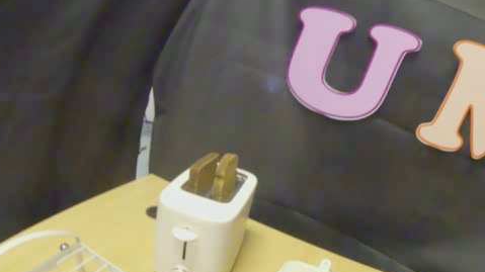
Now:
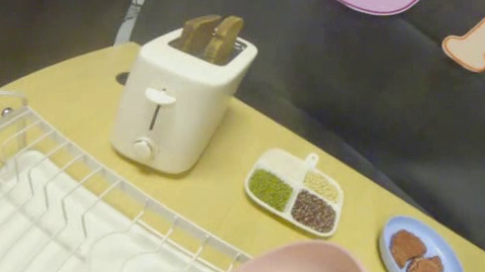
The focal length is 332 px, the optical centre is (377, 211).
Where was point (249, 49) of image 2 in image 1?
[249, 179]
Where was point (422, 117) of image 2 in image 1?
[419, 203]
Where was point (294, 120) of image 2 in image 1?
[305, 230]
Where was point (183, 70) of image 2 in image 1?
[198, 212]
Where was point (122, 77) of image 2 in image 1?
[151, 211]
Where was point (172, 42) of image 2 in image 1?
[184, 186]
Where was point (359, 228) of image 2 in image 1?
out of view
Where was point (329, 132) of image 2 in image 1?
[342, 232]
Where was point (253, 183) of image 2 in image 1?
out of view
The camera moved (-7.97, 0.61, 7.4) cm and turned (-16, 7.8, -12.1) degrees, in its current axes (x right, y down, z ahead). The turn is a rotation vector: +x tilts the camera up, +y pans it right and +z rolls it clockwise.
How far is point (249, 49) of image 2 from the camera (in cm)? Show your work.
In image 1: (249, 179)
Lens distortion: too large to triangulate
Estimated depth ≈ 41.0 cm
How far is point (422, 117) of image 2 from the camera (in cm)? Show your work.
In image 1: (419, 203)
Lens distortion: too large to triangulate
Estimated depth ≈ 71.3 cm
